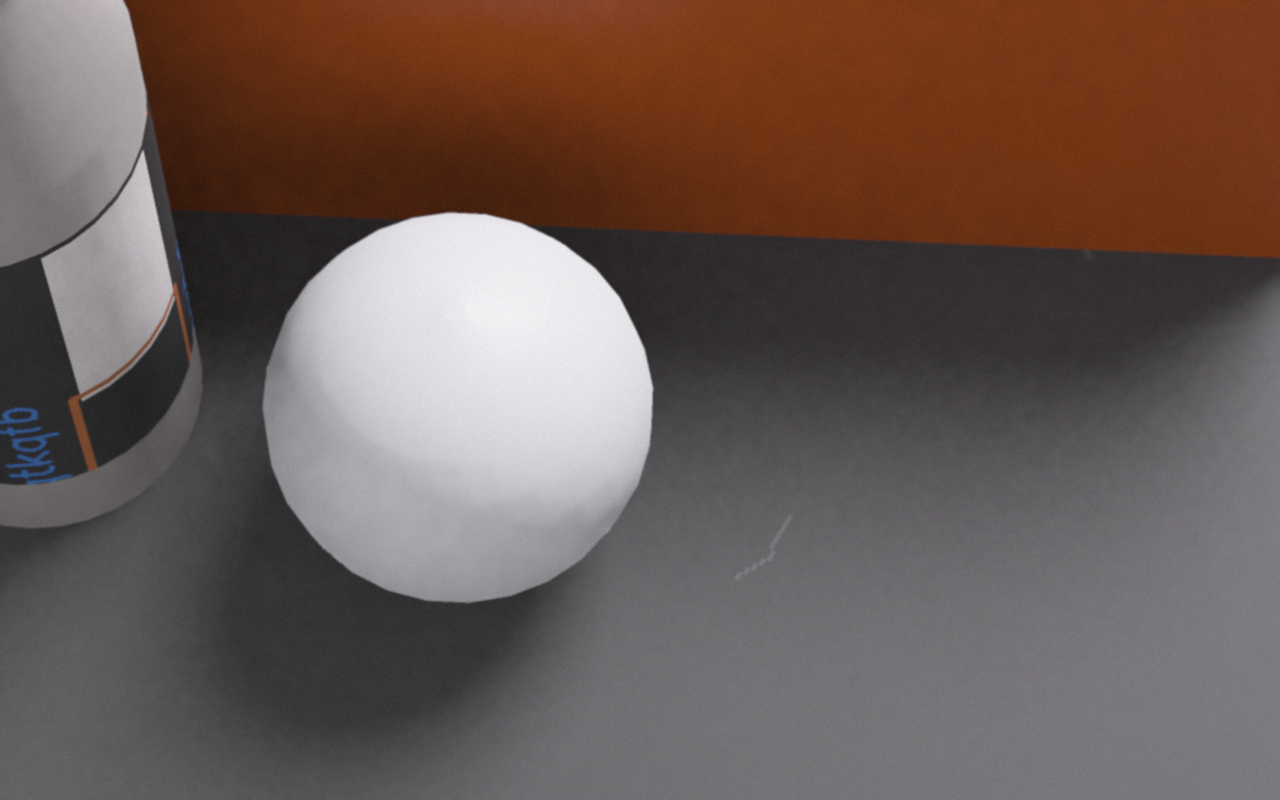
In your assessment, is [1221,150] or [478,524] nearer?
[478,524]

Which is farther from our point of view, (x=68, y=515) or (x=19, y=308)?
(x=68, y=515)

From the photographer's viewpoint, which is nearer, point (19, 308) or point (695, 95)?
point (19, 308)

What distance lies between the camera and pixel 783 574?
44.3 centimetres

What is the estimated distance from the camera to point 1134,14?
41.5 centimetres

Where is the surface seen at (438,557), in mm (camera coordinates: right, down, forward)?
(-28, 22, 403)

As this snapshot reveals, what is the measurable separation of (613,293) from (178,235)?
8.7 centimetres

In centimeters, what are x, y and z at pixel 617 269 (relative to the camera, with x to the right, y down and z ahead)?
(-0.4, -2.1, 46.7)

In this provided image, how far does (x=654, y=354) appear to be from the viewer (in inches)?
18.12

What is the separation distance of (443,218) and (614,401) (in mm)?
37

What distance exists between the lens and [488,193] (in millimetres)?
462

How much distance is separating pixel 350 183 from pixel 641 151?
0.05 metres

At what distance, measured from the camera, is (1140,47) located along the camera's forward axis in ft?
1.38

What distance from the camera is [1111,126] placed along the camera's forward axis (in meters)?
0.44

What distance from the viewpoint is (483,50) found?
1.402ft

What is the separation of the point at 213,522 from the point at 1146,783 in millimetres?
147

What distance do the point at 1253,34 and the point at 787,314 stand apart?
0.292ft

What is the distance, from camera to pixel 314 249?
46.7cm

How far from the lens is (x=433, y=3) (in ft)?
1.37

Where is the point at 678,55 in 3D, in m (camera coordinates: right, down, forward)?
(0.006, -0.051, 0.427)
